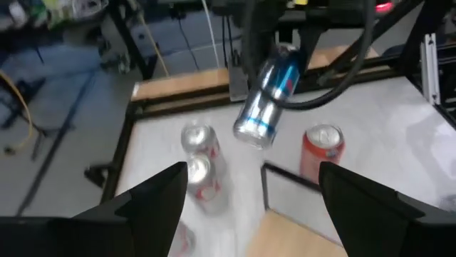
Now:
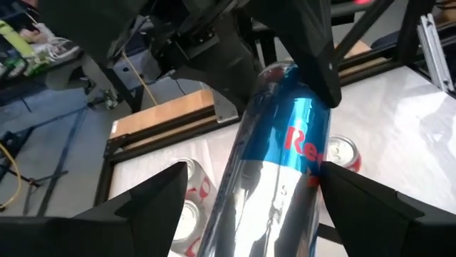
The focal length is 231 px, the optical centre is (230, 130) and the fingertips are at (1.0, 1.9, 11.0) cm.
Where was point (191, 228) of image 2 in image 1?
[202, 175]
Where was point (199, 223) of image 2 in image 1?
[209, 174]
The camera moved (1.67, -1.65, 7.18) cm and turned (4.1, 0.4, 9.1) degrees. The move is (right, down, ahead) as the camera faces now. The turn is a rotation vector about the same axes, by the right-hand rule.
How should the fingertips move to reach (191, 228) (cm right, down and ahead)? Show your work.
Match in image 1: (202, 175)
Lens distortion: small
Corrected for the turn = (202, 175) rotated by (-4.1, -0.4, -9.1) degrees = (209, 196)
Shift in y = 196 − 228 = -32 px
Pixels from centre = 196 − 130 = 66 px
Depth = (focal length × move down − pixels from centre × move ahead) ÷ shift = (231 × (-1.65) − 66 × 7.18) ÷ (-32) = (-381.15 − 473.88) ÷ (-32) = -855.03 ÷ (-32) = 26.7 cm
Right of the camera = (x − centre x) × depth ÷ focal length = (191 − 230) × 26.7 ÷ 231 = -4.5 cm
Down from the camera = (y − centre y) × depth ÷ focal length = (228 − 130) × 26.7 ÷ 231 = 11.3 cm
From the fingertips = (right, down, depth) − fingertips = (-4.5, 11.3, 26.7) − (1.0, 1.9, 11.0) = (-5.5, 9.4, 15.7) cm
Between the fingers? no
